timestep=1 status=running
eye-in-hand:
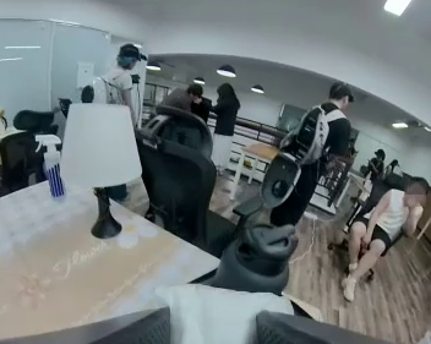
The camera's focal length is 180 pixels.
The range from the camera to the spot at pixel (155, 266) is 0.45 m.
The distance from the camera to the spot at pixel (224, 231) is 1.15 m.
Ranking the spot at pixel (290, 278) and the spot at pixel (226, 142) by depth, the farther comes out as the spot at pixel (226, 142).
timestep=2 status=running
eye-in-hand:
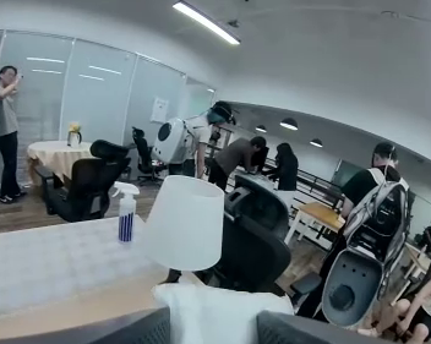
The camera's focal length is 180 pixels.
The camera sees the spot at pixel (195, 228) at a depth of 0.38 m.
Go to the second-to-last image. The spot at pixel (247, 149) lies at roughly 2.54 m from the camera.
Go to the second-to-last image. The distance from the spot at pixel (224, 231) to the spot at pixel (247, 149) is 1.59 m.
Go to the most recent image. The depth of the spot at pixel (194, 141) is 1.79 m.
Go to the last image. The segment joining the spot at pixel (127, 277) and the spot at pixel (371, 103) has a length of 3.79 m.
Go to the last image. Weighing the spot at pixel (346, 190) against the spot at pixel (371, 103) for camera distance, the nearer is the spot at pixel (346, 190).
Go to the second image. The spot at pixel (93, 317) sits 0.33 m from the camera.
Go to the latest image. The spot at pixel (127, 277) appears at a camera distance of 0.52 m.
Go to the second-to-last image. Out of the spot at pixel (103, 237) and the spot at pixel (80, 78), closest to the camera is the spot at pixel (103, 237).
